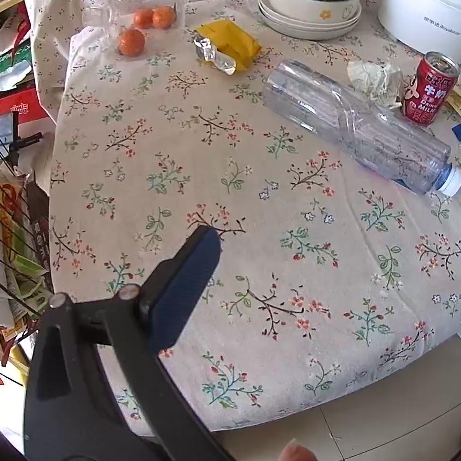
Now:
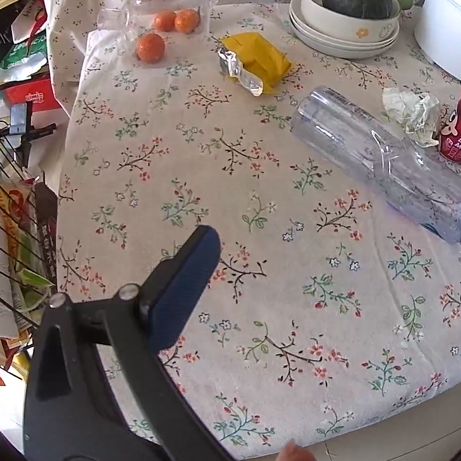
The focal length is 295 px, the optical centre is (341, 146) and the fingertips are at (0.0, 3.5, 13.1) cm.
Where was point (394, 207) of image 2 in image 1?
[364, 164]
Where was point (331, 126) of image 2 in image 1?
[299, 95]
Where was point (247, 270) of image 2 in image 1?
[227, 228]
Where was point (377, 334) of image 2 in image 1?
[356, 284]
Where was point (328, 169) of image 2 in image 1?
[299, 134]
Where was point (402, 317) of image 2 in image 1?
[379, 266]
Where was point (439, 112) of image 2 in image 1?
[402, 79]
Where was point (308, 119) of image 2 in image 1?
[278, 89]
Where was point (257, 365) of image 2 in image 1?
[241, 320]
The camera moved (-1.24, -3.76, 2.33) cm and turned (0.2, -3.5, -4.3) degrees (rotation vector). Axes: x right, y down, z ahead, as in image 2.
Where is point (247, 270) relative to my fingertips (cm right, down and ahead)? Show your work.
Match in image 1: (227, 228)
Lens distortion: too large to triangulate
Estimated depth ≈ 22.1 cm
Right of the camera ≈ -7.9 cm
Down from the camera ≈ 10.4 cm
From the fingertips = (right, down, depth) - fingertips = (-7.9, 10.4, 22.1) - (0.0, 3.5, 13.1) = (-7.9, 6.9, 9.0) cm
Is that point where the fingertips would close? no
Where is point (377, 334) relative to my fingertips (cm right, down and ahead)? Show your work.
Match in image 1: (356, 284)
Lens distortion: too large to triangulate
Estimated depth ≈ 21.0 cm
Right of the camera ≈ 3.0 cm
Down from the camera ≈ 15.9 cm
From the fingertips = (right, down, depth) - fingertips = (3.0, 15.9, 21.0) - (0.0, 3.5, 13.1) = (3.0, 12.4, 7.9) cm
Is that point where the fingertips would close? no
